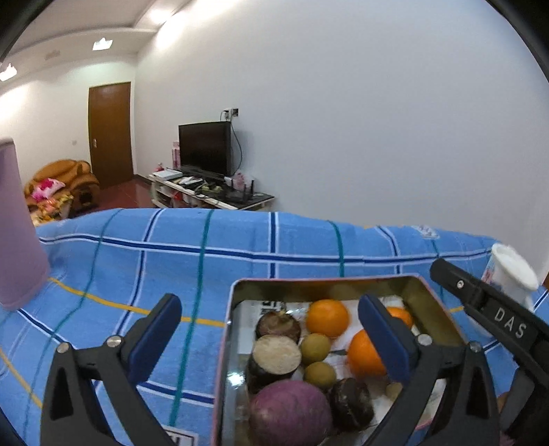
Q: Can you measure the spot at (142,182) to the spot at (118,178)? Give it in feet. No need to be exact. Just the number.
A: 2
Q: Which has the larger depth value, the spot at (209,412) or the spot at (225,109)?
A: spot at (225,109)
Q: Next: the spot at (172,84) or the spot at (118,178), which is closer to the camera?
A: spot at (172,84)
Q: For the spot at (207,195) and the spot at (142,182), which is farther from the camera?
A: spot at (142,182)
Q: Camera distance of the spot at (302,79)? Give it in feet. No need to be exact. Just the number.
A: 4
